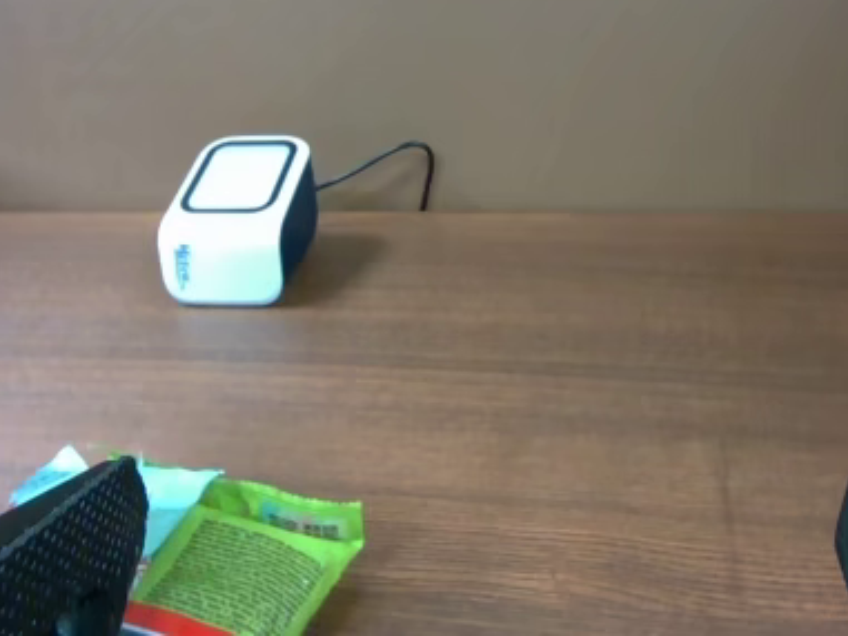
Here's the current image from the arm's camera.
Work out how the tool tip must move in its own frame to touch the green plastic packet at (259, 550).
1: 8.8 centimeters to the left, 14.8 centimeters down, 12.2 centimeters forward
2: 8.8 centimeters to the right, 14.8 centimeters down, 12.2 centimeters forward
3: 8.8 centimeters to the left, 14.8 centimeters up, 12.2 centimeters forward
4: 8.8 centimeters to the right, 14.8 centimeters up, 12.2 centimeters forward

1: 8.8 centimeters to the left, 14.8 centimeters down, 12.2 centimeters forward

